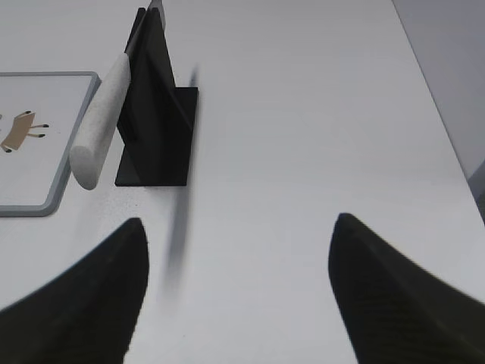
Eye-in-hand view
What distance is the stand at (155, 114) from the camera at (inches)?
About 15.3in

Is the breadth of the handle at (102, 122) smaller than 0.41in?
No

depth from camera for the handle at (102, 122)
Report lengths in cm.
About 26.3cm

